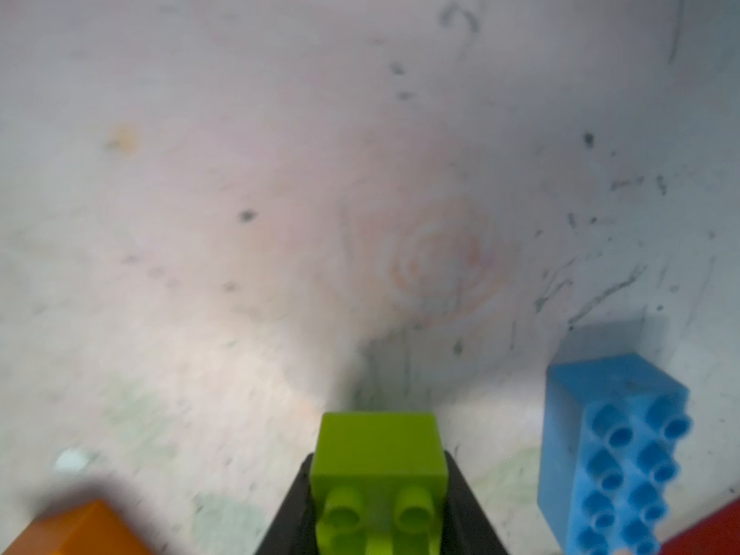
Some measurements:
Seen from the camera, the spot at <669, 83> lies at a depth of 79 millimeters.
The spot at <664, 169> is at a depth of 85 millimeters.
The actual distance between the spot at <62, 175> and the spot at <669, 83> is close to 156 millimeters.
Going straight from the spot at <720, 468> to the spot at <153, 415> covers 210 millimeters.
